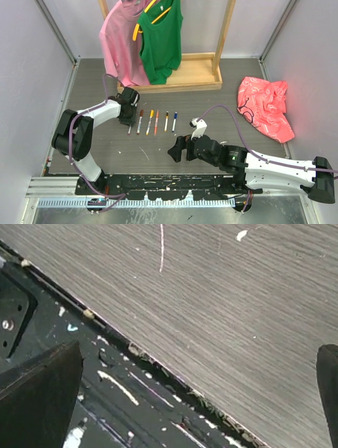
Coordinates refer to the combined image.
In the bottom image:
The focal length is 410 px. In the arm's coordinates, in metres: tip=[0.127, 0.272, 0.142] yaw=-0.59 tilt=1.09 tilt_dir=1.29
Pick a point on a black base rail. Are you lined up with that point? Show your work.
Black base rail: pixel (147, 413)
Spot straight below the gripper: (304, 353)
Error right in the image ≈ -0.125 m
Error up in the image ≈ -0.047 m
Image right, in the arm's axes = (cos(yaw), sin(yaw)) = (cos(-0.59), sin(-0.59)) = (0.831, -0.556)
Image up, in the arm's axes = (-sin(yaw), cos(yaw)) = (0.556, 0.831)
Move = error right × image right + error up × image up = -0.125 × (0.831, -0.556) + (-0.047) × (0.556, 0.831) = (-0.130, 0.030) m
Target = tip + move = (0.127, 0.272) + (-0.130, 0.030) = (-0.003, 0.302) m
Length of the move = √((-0.130)² + 0.030²) = 0.133 m
Lined up (within 0.02 m)? 0.133 ≥ 0.02, so no
